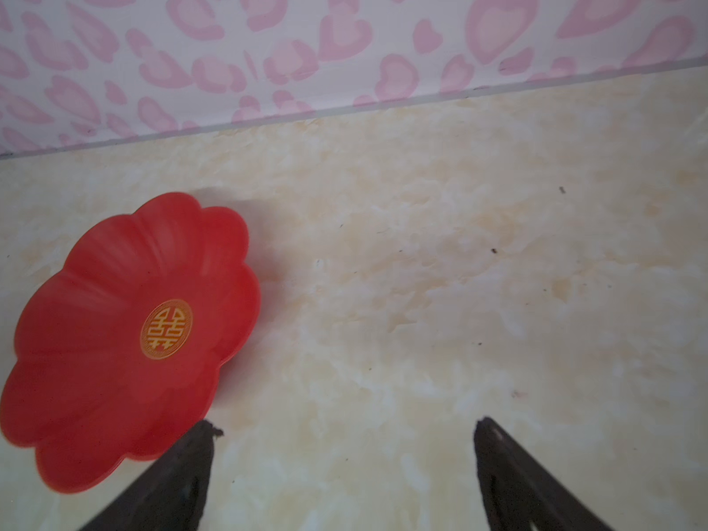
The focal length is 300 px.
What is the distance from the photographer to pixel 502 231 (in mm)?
296

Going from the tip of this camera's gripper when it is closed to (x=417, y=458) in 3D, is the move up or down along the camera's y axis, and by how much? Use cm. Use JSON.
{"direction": "down", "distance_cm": 8.6}

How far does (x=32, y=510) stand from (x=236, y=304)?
0.245m

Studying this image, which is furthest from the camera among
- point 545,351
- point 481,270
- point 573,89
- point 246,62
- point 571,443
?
point 246,62

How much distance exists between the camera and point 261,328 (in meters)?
0.291

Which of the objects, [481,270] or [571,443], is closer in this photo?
[571,443]

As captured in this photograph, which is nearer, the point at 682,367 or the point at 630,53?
the point at 682,367

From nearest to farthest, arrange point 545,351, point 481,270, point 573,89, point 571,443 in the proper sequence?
point 571,443 → point 545,351 → point 481,270 → point 573,89

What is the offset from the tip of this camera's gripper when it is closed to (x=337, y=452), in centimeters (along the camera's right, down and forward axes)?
(-0.8, 8.9, 14.2)

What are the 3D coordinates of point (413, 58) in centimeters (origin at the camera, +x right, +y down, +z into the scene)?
(7.5, -24.5, 38.0)

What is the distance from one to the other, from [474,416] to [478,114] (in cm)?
31.3

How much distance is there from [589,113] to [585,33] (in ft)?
0.307

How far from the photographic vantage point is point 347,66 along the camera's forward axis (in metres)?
0.391

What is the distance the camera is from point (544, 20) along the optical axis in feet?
1.124

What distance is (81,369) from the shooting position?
0.285 m

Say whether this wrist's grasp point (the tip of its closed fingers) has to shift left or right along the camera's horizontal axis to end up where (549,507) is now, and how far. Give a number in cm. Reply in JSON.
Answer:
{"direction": "right", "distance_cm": 4.4}

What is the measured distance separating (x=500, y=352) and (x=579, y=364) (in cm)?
5.5

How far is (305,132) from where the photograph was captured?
40.1cm

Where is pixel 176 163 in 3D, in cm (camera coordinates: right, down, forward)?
(-25.8, -13.9, 42.0)

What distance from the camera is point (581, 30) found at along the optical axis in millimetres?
349

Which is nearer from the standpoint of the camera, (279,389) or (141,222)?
(279,389)

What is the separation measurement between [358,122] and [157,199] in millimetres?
258

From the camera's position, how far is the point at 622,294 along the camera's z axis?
0.836 feet

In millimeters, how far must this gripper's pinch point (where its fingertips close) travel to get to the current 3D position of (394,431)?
164

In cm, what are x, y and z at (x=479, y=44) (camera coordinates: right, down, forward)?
(15.0, -24.9, 36.5)

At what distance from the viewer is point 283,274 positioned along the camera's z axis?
31.3cm

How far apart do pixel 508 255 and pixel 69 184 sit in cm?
62.0
